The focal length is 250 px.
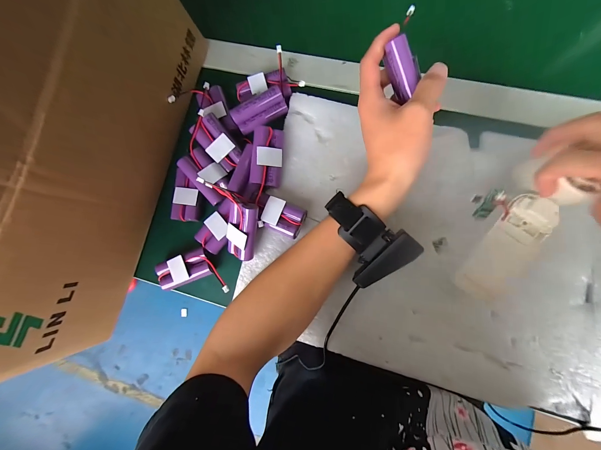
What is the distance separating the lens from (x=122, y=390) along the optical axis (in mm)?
1065

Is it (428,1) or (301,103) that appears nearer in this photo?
(301,103)

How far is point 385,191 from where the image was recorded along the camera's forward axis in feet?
0.720

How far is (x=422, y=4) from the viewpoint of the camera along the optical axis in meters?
0.754

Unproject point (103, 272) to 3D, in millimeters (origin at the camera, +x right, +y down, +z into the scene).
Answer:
(-215, 51, 278)

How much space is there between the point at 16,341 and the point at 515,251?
448 millimetres

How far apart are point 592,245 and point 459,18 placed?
820 millimetres

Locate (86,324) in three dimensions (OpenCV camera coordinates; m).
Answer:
(-0.232, 0.108, 0.277)

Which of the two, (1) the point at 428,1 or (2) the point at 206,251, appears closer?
(2) the point at 206,251

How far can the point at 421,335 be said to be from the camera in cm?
27.1

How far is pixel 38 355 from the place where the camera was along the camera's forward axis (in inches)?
9.24

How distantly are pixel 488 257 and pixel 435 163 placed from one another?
0.371ft

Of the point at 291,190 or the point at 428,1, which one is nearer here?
the point at 291,190

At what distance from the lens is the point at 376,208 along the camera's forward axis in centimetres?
22.3

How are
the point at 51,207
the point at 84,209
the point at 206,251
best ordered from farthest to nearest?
the point at 206,251 > the point at 84,209 > the point at 51,207

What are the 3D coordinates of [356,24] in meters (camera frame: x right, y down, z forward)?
(0.173, -0.621, 0.788)

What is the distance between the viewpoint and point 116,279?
0.986ft

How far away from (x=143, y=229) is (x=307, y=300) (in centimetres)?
23.3

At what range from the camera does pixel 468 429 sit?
27.4 cm

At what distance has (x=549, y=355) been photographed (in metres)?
0.254

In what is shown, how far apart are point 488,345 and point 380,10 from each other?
92.9 cm

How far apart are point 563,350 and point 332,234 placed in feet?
0.853

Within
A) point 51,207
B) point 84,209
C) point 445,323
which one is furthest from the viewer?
point 445,323
